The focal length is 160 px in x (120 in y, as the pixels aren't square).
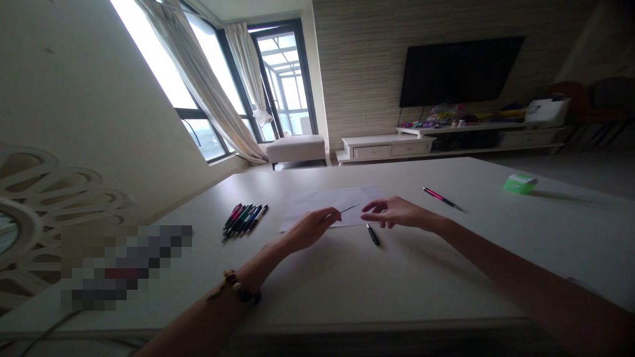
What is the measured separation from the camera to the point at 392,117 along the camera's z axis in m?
1.91

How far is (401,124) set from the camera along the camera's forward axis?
1.97m

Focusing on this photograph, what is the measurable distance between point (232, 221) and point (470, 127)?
2376 mm

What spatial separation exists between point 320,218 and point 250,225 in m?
0.21

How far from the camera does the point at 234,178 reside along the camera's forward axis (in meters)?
2.31

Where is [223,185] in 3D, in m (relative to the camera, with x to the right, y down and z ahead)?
(-1.292, 0.129, 2.260)

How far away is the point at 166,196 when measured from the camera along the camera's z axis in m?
1.16

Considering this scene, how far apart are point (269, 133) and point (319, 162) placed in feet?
8.18

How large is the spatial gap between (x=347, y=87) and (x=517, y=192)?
6.541 feet

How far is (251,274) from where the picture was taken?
0.783 ft

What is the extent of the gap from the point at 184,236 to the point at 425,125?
2.25 m

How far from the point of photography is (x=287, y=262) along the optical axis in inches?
10.50

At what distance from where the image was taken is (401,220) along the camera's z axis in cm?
26.7

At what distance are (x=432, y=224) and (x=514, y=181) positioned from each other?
41.4cm

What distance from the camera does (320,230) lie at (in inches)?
11.57

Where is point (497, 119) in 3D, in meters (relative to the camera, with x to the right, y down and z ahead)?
(2.171, -0.943, 1.770)

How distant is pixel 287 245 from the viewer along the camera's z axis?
26.4 centimetres

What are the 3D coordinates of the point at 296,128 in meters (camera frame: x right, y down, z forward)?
(-0.701, -2.229, 5.341)
